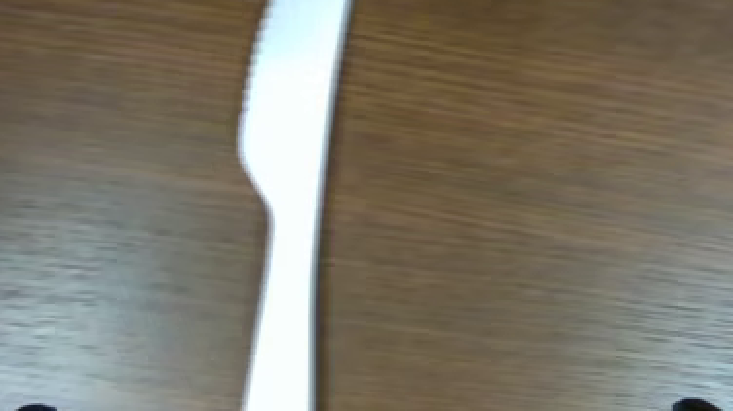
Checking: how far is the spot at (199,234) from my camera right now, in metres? 0.179 metres
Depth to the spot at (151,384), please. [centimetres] 19.8 centimetres
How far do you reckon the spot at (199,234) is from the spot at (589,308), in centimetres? 11.2 centimetres
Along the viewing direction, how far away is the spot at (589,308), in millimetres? 178 millimetres
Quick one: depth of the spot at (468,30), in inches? 6.1 inches
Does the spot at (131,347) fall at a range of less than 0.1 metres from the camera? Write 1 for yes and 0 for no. 0
